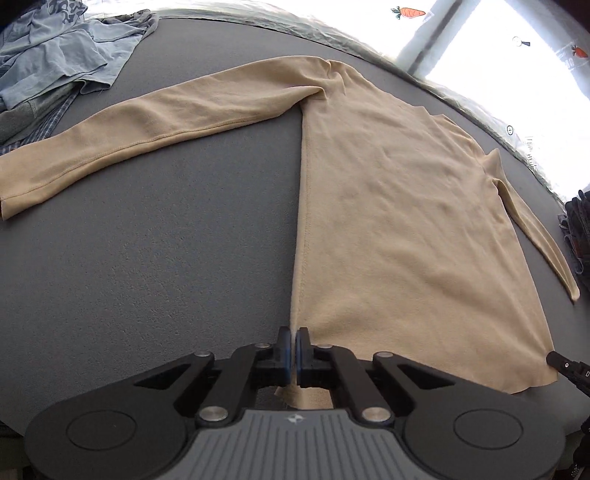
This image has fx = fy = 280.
**Question:** depth from camera for the spot at pixel column 119, row 103
**Answer:** It's about 0.217 meters away.

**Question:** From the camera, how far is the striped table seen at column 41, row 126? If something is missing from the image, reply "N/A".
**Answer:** N/A

**Question:** Give a pixel on a grey table, and its distance along the optical axis in m. If something is missing from the image, reply "N/A".
**Answer:** column 166, row 277, 0.182 meters

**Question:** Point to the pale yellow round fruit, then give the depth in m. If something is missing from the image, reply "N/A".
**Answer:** N/A

